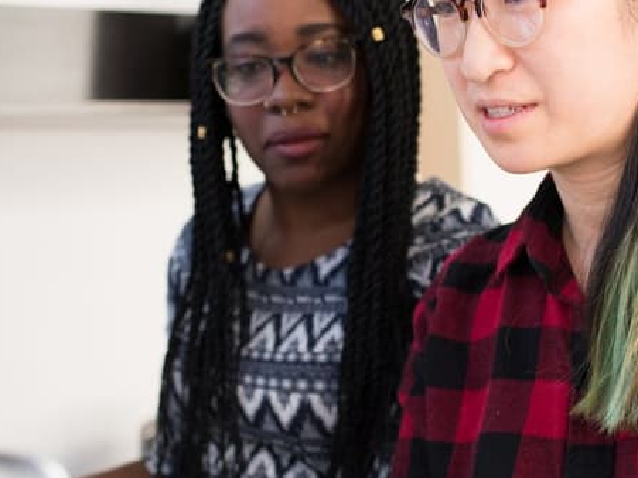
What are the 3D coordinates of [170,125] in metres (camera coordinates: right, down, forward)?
(-0.23, -0.18, 2.17)

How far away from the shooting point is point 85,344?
2129 mm

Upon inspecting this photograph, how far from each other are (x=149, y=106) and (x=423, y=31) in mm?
994

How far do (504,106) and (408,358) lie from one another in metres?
0.40

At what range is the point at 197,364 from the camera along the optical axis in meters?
1.62

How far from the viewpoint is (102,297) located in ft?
7.01

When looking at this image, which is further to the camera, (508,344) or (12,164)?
(12,164)

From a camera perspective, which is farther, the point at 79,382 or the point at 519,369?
the point at 79,382

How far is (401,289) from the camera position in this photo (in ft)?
4.93

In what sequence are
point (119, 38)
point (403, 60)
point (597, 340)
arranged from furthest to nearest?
point (119, 38) → point (403, 60) → point (597, 340)

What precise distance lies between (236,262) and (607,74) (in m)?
0.69

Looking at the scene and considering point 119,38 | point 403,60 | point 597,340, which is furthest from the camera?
point 119,38

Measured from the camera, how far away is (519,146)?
104 centimetres

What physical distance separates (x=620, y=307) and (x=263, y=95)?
65 cm

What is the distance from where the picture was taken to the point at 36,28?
2001mm

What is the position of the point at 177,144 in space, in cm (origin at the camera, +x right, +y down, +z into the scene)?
(-22, -15, 218)

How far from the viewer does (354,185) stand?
1.62 meters

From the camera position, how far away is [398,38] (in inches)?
61.9

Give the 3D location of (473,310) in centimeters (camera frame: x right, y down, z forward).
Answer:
(14, 6, 123)

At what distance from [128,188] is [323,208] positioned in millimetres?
617

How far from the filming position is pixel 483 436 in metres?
1.14

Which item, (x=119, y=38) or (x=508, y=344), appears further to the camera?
(x=119, y=38)

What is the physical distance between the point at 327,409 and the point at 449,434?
0.31m
